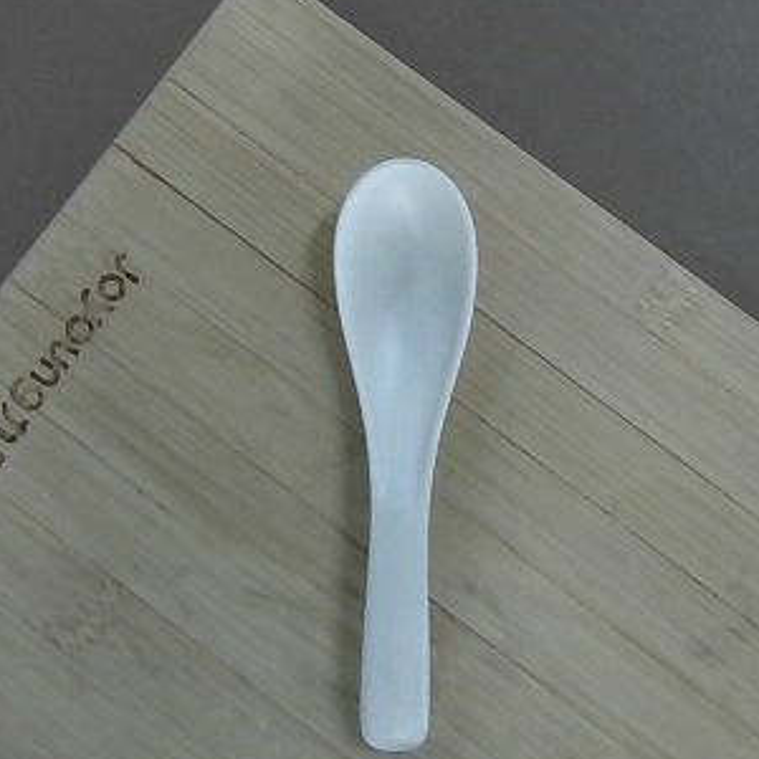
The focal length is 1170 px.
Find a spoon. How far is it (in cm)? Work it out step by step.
Position in the image: (408, 241)
Edges: (406, 160), (406, 750)
Size in the image = 750 - 160 = 590 px
Physical size ≈ 14.7 cm
Depth = focal length · physical size / size in the image = 1170 · 14.7 / 590 = 29.2 cm
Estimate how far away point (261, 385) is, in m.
0.305
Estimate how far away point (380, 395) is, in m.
0.292
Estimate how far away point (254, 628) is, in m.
0.301
